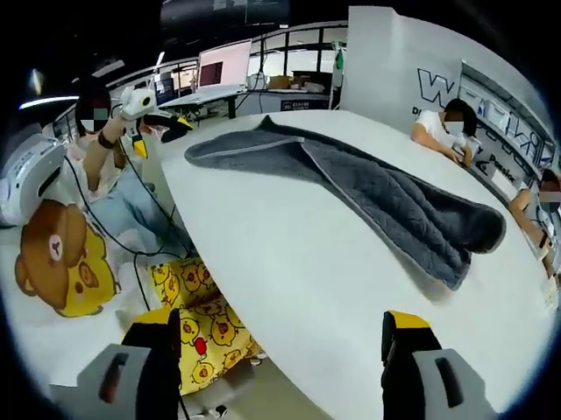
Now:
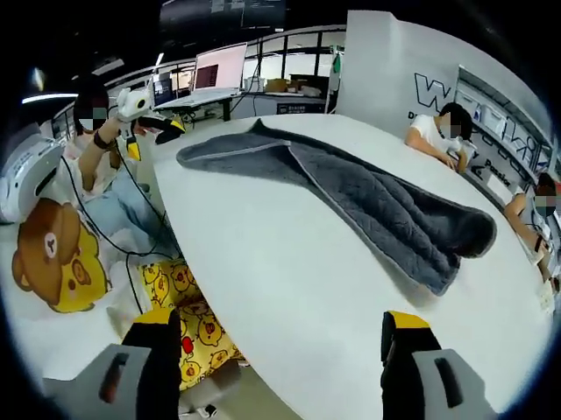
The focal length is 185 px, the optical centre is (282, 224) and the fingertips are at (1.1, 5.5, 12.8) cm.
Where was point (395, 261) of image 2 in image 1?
[412, 257]
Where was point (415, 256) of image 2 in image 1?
[429, 252]
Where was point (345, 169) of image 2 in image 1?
[359, 166]
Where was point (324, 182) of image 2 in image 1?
[339, 179]
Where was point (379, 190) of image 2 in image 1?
[393, 186]
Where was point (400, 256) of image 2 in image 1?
[416, 252]
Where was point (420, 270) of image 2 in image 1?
[434, 265]
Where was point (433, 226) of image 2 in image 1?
[445, 222]
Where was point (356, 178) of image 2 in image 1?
[370, 175]
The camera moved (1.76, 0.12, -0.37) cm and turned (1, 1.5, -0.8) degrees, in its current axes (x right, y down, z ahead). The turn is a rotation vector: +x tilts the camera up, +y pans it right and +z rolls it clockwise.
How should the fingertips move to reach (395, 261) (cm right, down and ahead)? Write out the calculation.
Same point in image 1: (412, 257)
Lens distortion: too large to triangulate
Estimated depth ≈ 20.2 cm
Right of the camera ≈ 14.6 cm
Down from the camera ≈ 4.7 cm
Offset = (right, down, depth) − fingertips = (14.6, 4.7, 20.2) − (1.1, 5.5, 12.8) = (13.5, -0.8, 7.4) cm
Between the fingers? no
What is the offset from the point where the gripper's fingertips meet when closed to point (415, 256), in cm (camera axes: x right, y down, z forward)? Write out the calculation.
Same point in image 1: (429, 252)
Lens distortion: too large to triangulate
Estimated depth ≈ 20.8 cm
Right of the camera ≈ 18.6 cm
Down from the camera ≈ 4.6 cm
Offset = (right, down, depth) − fingertips = (18.6, 4.6, 20.8) − (1.1, 5.5, 12.8) = (17.5, -0.9, 8.0) cm
Between the fingers? no
